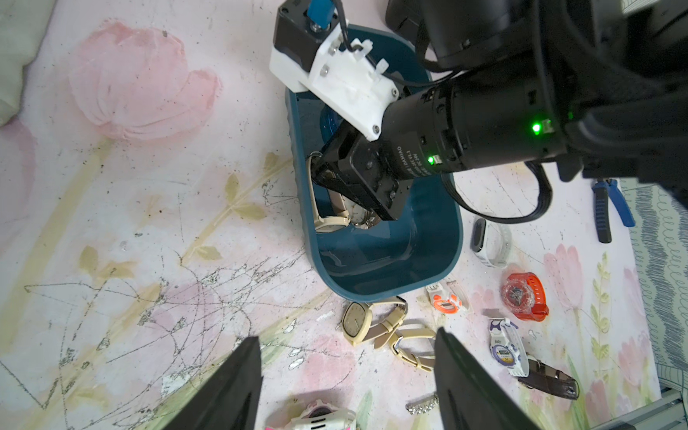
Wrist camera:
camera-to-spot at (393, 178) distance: 8.0 inches
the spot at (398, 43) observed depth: 10.7 inches
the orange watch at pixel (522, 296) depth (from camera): 13.6 inches
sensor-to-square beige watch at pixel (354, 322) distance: 10.2 inches
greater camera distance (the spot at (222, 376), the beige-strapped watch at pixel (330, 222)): the beige-strapped watch at pixel (330, 222)
